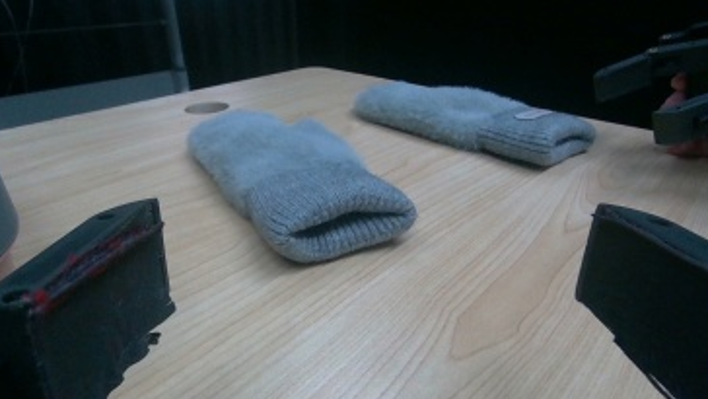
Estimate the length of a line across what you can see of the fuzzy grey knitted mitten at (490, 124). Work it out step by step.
Physical size ≈ 20.9 cm
Edge pixels: (362, 92), (586, 148)
Size in the image = √((586 - 362)² + (148 - 92)²) = 231 px
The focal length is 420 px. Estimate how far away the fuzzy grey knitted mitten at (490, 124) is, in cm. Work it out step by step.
Distance from the camera = focal length · physical size / size in the image = 420 · 20.9 / 231 = 38.0 cm
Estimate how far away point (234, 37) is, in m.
1.566
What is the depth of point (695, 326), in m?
0.067
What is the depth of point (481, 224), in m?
0.255
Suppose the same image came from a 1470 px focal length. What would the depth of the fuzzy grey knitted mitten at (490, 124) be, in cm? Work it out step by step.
Distance from the camera = focal length · physical size / size in the image = 1470 · 20.9 / 231 = 133.0 cm
